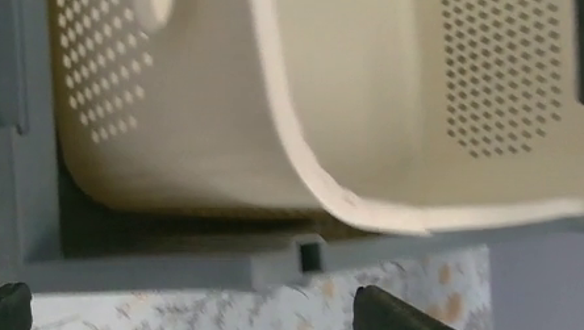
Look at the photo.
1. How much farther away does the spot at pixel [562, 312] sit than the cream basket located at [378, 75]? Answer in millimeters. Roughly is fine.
148
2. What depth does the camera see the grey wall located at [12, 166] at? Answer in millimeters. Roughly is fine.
217
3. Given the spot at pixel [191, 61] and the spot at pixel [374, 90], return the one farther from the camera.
spot at pixel [374, 90]
